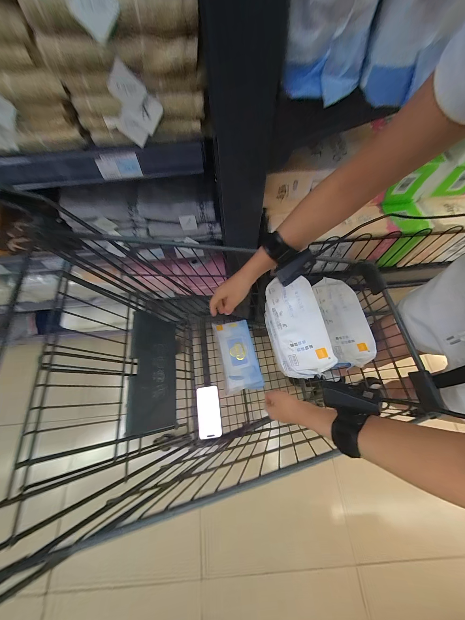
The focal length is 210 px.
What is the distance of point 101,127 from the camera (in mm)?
326

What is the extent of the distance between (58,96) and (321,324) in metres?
0.556

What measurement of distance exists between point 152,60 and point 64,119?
0.547 feet

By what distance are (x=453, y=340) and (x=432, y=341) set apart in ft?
0.225

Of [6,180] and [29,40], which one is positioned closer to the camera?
[29,40]

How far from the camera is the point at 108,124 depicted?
12.59 inches

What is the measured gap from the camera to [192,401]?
64.1 centimetres

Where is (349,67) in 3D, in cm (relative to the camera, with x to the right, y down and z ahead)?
(14.4, -29.9, 25.8)

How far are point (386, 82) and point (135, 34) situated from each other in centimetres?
30.0

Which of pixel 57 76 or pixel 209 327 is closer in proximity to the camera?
pixel 57 76

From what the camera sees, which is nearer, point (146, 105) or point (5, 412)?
point (146, 105)

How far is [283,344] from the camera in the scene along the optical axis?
45.0cm

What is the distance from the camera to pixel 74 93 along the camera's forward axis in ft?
0.950

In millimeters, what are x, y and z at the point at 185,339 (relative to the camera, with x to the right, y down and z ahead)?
(-158, 98, 710)

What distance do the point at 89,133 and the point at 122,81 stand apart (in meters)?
0.118

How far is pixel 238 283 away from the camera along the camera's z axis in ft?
1.372

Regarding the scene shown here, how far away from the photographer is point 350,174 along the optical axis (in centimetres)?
27.7

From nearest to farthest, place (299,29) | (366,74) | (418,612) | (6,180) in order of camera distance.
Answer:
(299,29) < (366,74) < (6,180) < (418,612)

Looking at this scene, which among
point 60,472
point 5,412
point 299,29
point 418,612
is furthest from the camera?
point 5,412

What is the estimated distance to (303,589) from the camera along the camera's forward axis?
77.9 cm

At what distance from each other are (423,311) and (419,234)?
0.188 metres

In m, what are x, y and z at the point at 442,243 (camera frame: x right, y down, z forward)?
(0.527, -0.168, 0.526)

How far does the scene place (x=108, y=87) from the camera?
275 millimetres
